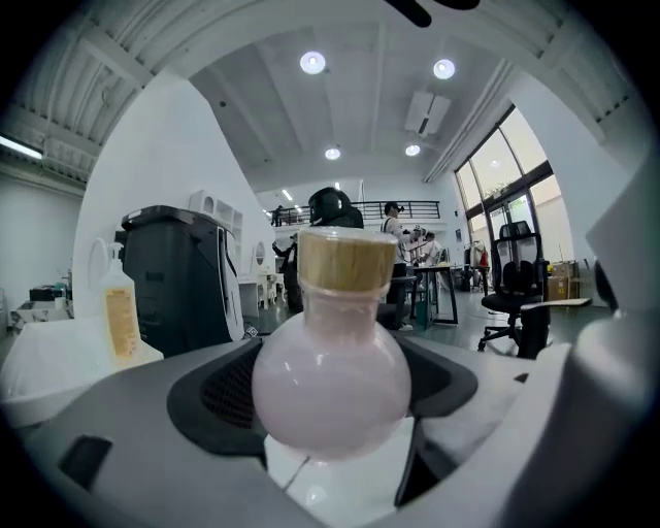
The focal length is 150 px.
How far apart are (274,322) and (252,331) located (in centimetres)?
91.0

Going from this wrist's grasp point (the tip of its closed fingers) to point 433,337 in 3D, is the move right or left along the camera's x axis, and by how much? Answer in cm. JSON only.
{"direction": "right", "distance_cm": 108.1}

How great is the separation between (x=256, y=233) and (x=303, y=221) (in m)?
3.72

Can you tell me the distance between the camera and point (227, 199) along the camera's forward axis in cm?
237.1

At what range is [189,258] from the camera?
597 mm

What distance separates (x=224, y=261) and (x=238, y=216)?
2.08 m

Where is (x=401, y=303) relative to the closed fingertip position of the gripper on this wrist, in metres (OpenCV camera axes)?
(0.396, 0.170, 0.702)

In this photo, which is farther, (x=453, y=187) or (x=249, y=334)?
(x=453, y=187)

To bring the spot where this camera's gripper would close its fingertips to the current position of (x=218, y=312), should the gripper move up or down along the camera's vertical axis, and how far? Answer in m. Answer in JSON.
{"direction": "down", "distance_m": 0.227}

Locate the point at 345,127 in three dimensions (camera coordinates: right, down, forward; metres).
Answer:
(0.598, -4.937, 4.538)

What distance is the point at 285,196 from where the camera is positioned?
8.02 meters

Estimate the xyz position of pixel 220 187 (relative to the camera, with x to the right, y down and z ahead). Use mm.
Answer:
(-1843, -1300, 2158)

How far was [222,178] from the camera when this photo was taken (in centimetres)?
218.0

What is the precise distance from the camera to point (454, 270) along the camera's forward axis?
4744mm

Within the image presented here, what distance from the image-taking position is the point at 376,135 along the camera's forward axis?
4.78 metres

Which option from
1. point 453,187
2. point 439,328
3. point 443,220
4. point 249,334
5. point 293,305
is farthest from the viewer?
point 443,220

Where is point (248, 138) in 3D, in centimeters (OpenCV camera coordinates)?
(-295.5, -456.3, 437.0)

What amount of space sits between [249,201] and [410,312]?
3.78 meters

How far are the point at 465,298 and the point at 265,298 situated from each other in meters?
4.67

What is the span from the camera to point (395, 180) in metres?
6.08

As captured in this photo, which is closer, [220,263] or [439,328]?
[220,263]

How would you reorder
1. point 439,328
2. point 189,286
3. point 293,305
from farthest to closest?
point 293,305 → point 439,328 → point 189,286

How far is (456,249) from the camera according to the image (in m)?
4.93

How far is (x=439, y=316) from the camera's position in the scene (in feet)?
6.19

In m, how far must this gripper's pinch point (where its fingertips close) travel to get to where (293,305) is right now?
3.16

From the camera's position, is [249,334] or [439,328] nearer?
[249,334]

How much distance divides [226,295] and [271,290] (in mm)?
3018
